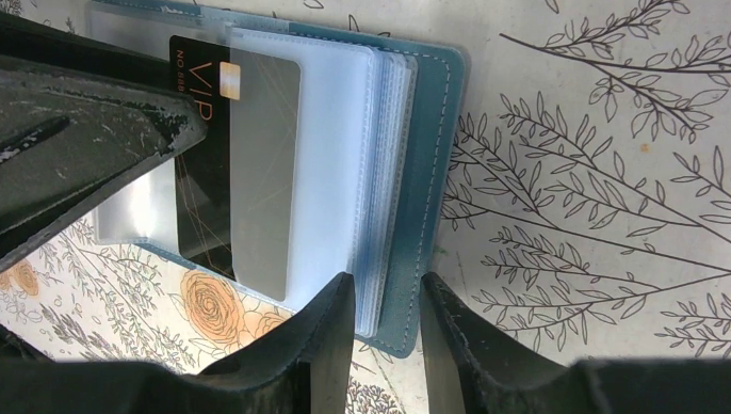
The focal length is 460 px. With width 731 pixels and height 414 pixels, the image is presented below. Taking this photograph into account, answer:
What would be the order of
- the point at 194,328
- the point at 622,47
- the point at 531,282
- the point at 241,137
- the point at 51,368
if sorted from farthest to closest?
1. the point at 194,328
2. the point at 241,137
3. the point at 531,282
4. the point at 622,47
5. the point at 51,368

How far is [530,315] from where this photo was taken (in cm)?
13.6

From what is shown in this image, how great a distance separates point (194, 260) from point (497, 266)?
11.7cm

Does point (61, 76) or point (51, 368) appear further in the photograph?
point (61, 76)

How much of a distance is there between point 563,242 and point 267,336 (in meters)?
0.083

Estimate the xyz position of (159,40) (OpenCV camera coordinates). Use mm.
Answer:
(-71, -57, 165)

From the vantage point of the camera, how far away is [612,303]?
0.123m

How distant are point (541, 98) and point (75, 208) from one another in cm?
13.6

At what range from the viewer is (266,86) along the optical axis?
0.145m

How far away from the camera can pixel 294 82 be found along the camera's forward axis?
141 millimetres

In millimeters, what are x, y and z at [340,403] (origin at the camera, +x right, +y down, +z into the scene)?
(-6, 48, 110)

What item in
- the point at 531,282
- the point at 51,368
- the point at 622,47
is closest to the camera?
the point at 51,368

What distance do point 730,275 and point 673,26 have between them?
0.061 meters

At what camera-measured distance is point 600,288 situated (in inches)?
4.85

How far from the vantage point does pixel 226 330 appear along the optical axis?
214mm

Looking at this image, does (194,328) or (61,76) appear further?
(194,328)

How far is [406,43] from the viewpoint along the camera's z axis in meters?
0.132

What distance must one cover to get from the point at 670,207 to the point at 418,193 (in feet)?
0.220

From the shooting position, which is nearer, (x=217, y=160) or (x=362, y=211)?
(x=362, y=211)

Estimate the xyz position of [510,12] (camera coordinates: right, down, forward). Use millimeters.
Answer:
(37, -50, 118)

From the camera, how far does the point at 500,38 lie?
121mm

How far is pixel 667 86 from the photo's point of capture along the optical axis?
0.104m

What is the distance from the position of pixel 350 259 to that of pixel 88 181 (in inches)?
3.22
